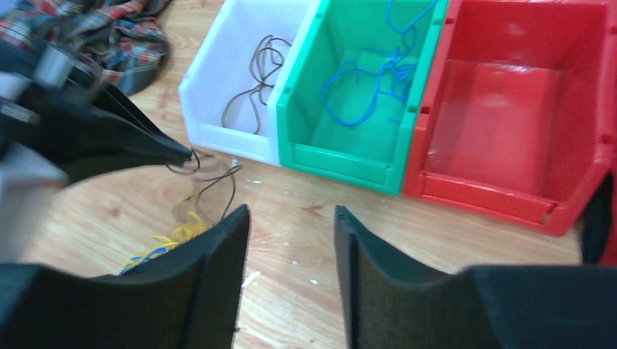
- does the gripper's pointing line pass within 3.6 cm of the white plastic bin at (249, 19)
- no
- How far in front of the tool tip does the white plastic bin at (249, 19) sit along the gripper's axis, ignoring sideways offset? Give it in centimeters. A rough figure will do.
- about 31 cm
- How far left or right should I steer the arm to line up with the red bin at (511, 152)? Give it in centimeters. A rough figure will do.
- 19 cm right
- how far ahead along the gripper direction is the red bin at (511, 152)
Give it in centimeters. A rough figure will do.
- about 12 cm
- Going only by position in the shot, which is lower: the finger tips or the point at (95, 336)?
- the point at (95, 336)
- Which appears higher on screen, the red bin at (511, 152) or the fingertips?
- the red bin at (511, 152)
